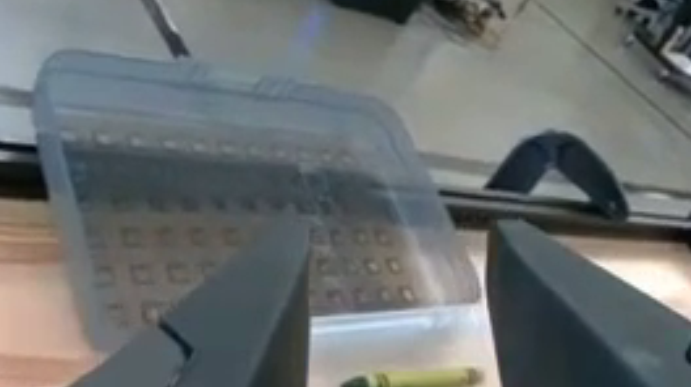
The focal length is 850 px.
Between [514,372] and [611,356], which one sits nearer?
[611,356]

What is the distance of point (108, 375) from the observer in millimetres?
68

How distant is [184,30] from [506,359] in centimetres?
299.9

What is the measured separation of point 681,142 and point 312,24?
2.539 metres

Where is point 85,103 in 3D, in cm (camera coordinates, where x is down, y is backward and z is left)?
(-4.2, -38.6, 12.0)

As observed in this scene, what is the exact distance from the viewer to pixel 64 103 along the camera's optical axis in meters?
0.380

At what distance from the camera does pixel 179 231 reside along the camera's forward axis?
0.389m

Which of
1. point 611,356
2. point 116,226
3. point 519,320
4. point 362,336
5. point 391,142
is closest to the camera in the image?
point 611,356

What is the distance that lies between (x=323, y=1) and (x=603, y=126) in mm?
1667

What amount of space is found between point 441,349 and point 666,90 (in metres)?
5.431

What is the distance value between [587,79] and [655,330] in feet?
17.374

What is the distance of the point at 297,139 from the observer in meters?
0.470

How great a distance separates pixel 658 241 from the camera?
0.759 meters

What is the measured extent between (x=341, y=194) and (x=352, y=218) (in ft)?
0.051

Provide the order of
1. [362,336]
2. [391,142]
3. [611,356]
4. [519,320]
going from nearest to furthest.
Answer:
[611,356]
[519,320]
[362,336]
[391,142]

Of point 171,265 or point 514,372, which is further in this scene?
point 171,265

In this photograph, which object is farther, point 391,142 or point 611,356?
point 391,142

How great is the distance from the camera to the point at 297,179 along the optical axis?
45.6 centimetres

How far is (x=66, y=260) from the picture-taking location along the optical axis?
35.3 cm

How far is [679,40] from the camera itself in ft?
18.224

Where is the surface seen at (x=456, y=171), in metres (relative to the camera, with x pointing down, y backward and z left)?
(-0.088, -3.167, -0.411)

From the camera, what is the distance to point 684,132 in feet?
17.029

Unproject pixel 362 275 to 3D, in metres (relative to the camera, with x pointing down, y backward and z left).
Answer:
(0.041, -0.441, -0.008)
